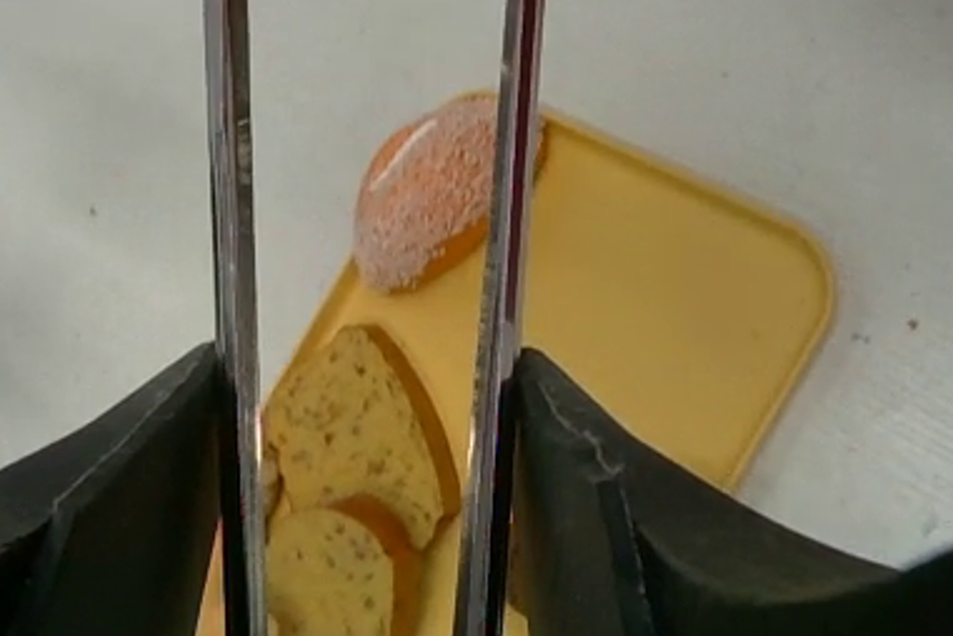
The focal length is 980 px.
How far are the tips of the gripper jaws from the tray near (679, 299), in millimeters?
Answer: roughly 318 mm
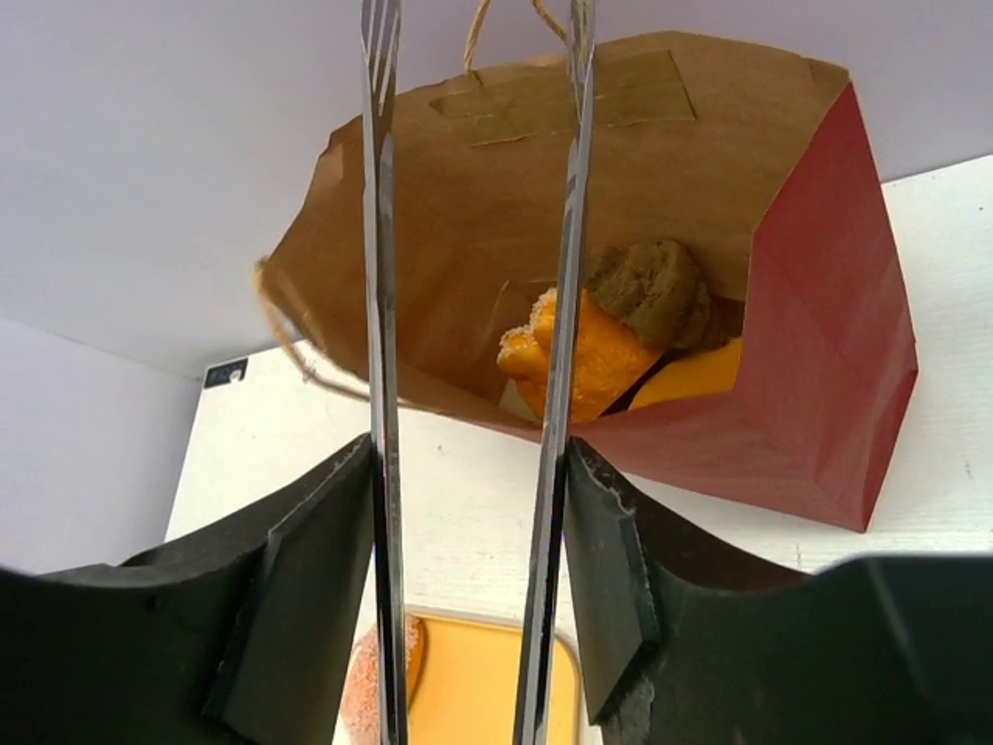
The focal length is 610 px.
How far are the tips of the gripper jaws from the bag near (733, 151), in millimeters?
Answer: roughly 224 mm
